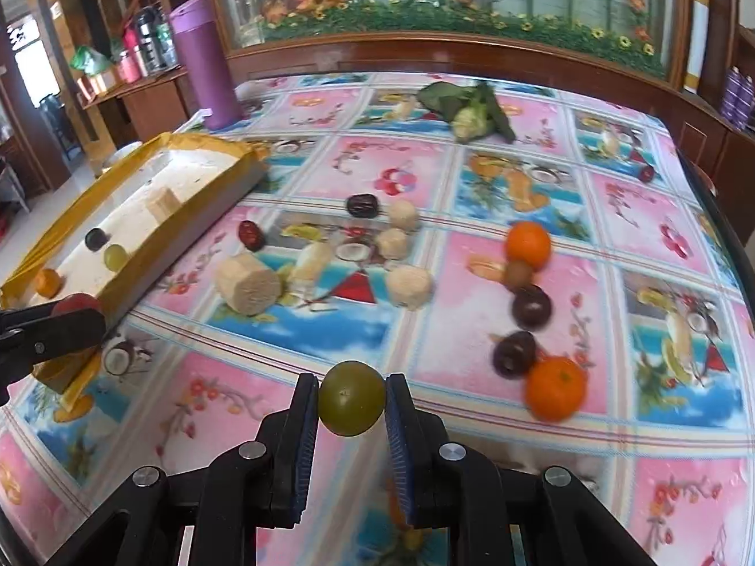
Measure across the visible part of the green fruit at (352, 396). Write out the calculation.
Actual size: about 2.7 cm
Endpoints: (352, 360), (352, 436)
Apparent size = 436 - 360 = 76 px
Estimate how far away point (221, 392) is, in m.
0.198
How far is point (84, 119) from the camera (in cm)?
157.2
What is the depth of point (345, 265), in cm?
25.2
